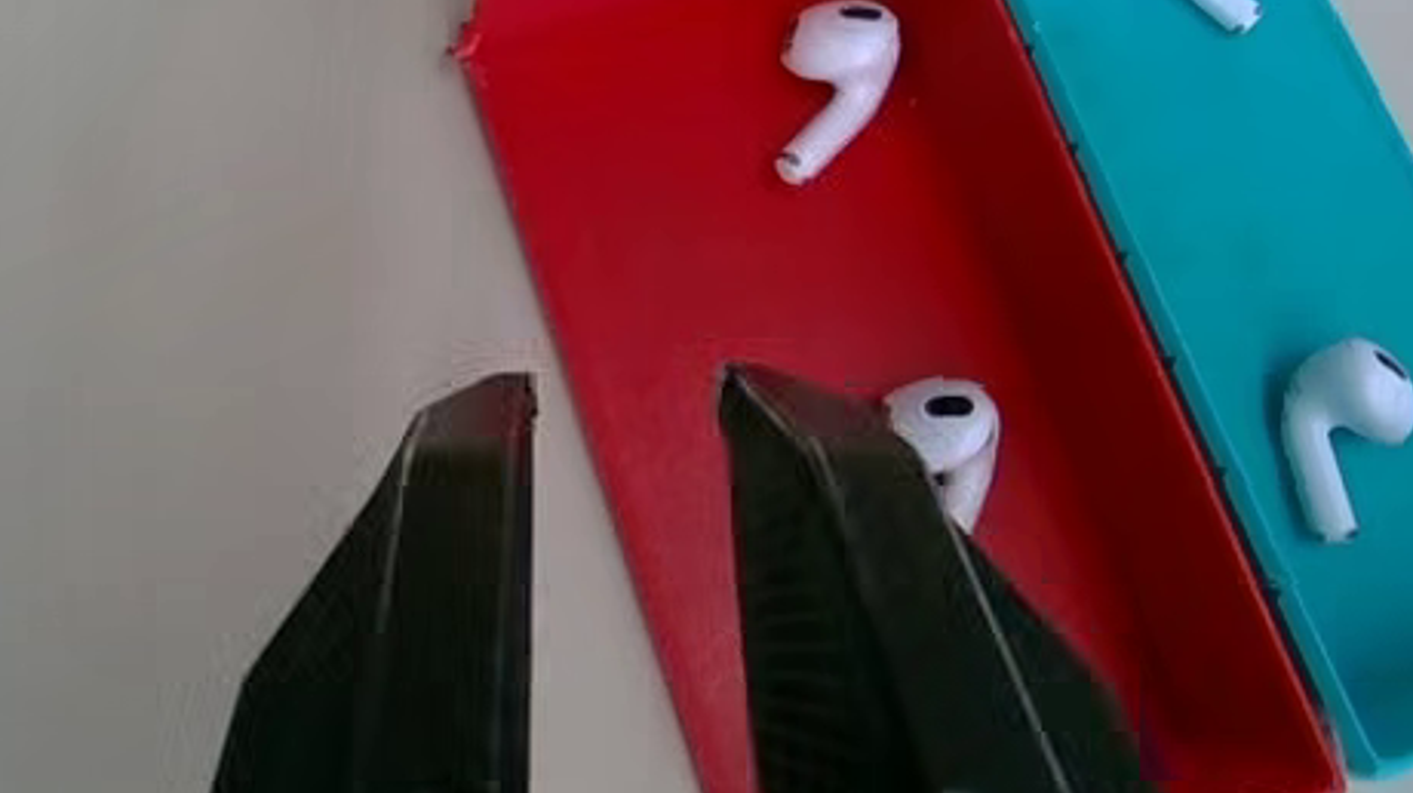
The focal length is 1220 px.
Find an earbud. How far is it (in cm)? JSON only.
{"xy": [1353, 385], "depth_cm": 23.2}
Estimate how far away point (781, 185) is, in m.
0.25
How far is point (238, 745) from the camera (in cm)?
6.5
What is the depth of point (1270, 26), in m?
0.27
